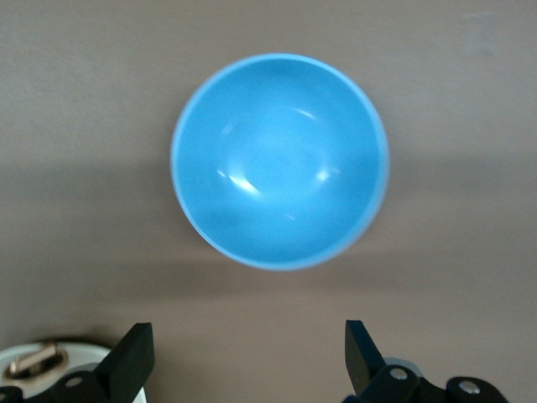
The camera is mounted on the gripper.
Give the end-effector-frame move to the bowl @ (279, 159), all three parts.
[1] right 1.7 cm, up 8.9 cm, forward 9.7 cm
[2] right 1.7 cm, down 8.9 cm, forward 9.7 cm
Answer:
1
